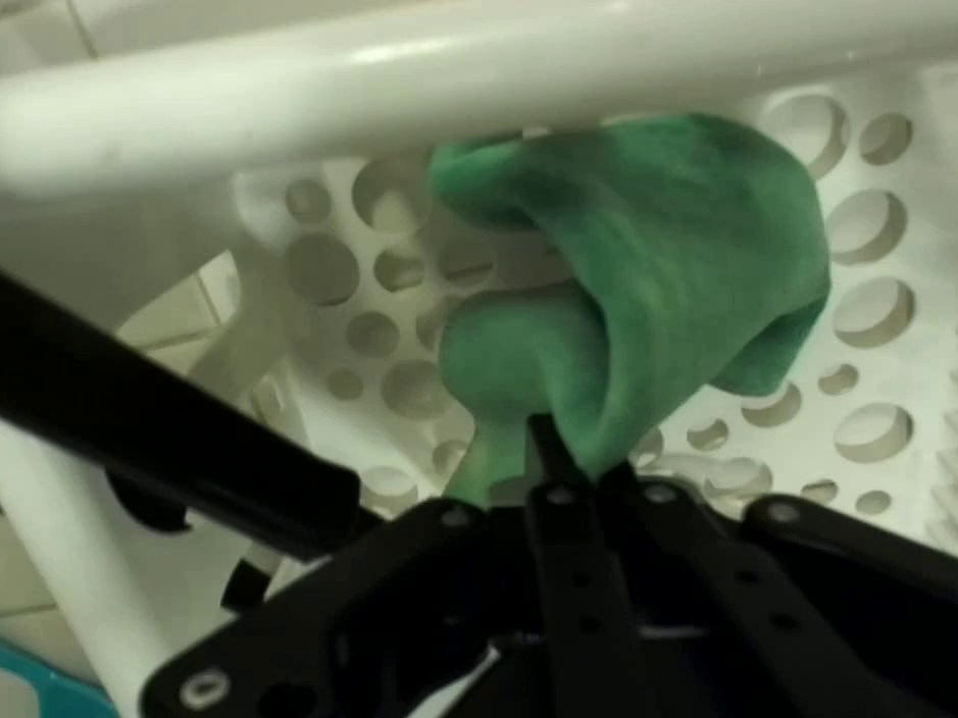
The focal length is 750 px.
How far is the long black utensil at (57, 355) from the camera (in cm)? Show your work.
Real size: about 2.2 cm
Endpoints: (17, 426), (80, 318)
Size in the image = sqrt((80 - 17)^2 + (426 - 318)^2) = 125 px
Depth = focal length * real size / size in the image = 750 * 2.2 / 125 = 13.2 cm
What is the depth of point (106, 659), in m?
0.182
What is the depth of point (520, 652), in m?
0.095
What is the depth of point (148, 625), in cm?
18.0
